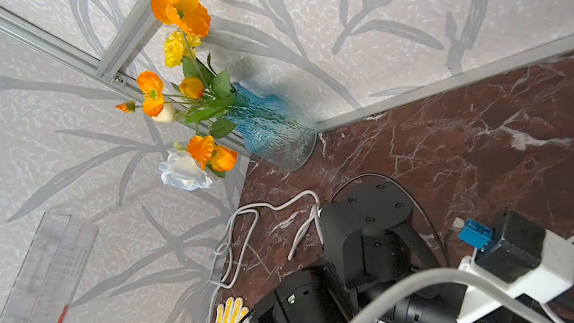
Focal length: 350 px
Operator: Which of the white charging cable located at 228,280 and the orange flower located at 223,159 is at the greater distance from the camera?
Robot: the white charging cable
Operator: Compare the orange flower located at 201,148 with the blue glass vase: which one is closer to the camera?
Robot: the orange flower
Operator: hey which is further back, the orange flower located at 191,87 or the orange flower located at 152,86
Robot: the orange flower located at 191,87
